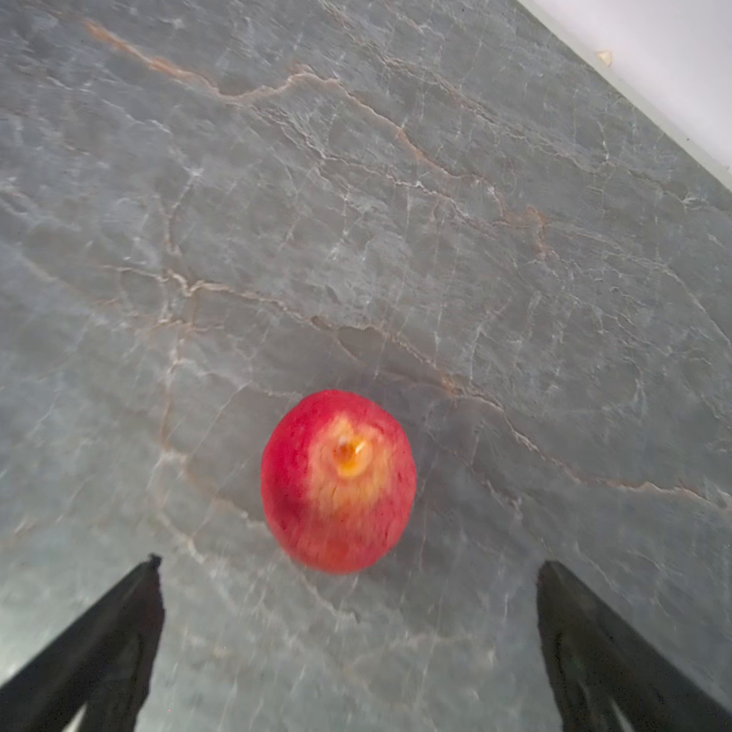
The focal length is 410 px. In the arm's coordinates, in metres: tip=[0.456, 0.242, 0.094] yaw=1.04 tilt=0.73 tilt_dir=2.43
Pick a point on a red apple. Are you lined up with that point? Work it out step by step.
Red apple: pixel (339, 481)
Where the gripper would land if lowered vertically: (323, 555)
Offset right in the image ≈ 0.004 m
Offset up in the image ≈ 0.021 m
Image right, in the arm's axes = (cos(yaw), sin(yaw)) = (cos(1.04), sin(1.04)) = (0.506, 0.862)
Image up, in the arm's axes = (-sin(yaw), cos(yaw)) = (-0.862, 0.506)
Move = offset right · image right + offset up · image up = 0.004 · (0.506, 0.862) + 0.021 · (-0.862, 0.506) = (-0.016, 0.014) m
New position = tip + move = (0.456, 0.242) + (-0.016, 0.014) = (0.440, 0.256) m
Length of the move = √((-0.016)² + 0.014²) = 0.021 m
Lined up (within 0.02 m)? 0.021 ≥ 0.02, so no
